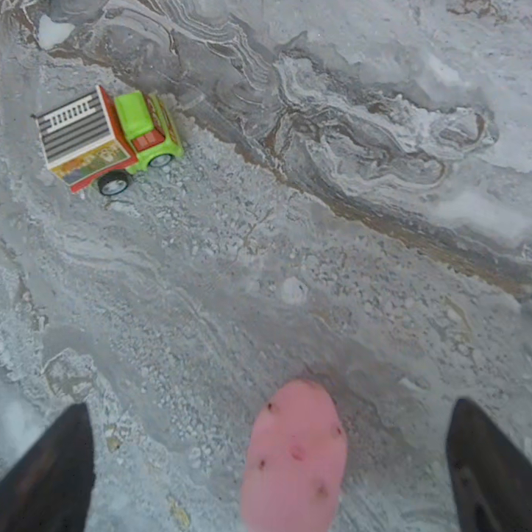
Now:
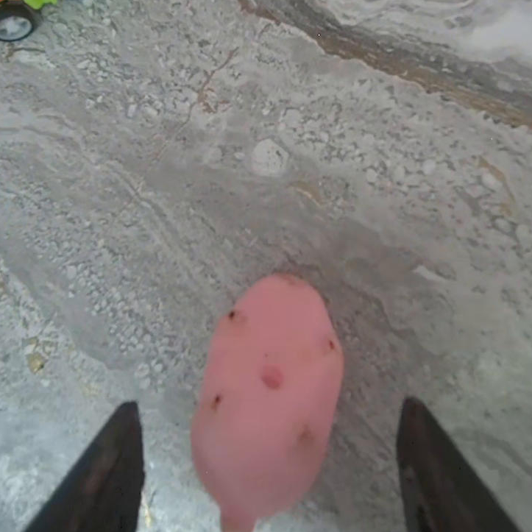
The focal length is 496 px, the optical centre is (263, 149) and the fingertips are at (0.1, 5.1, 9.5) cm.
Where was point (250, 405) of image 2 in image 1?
[283, 470]
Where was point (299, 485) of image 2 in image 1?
out of view
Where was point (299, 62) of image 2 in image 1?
[316, 221]
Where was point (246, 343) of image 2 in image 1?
[279, 426]
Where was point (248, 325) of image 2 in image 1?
[280, 412]
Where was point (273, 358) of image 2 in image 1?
[298, 438]
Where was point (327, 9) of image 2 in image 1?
[337, 184]
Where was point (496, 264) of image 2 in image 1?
[458, 379]
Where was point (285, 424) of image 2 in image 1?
[308, 484]
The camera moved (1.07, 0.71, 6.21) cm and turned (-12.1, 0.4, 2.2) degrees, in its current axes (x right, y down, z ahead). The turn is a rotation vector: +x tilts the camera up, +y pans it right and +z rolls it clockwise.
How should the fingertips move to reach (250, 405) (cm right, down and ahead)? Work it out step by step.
Match in image 1: (283, 470)
Lens distortion: small, but non-square pixels can throw off triangulation
Estimated depth ≈ 9.8 cm
Right of the camera ≈ -0.3 cm
Down from the camera ≈ 4.7 cm
Offset = (right, down, depth) − fingertips = (-0.3, 4.7, 9.8) − (0.1, 5.1, 9.5) = (-0.4, -0.4, 0.3) cm
Between the fingers? yes
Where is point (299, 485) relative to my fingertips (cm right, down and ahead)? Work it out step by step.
Match in image 1: out of view, so can't triangulate
Estimated depth ≈ 9.8 cm
Right of the camera ≈ 0.7 cm
Down from the camera ≈ 6.2 cm
Offset = (right, down, depth) − fingertips = (0.7, 6.2, 9.8) − (0.1, 5.1, 9.5) = (0.6, 1.1, 0.3) cm
Between the fingers? maybe
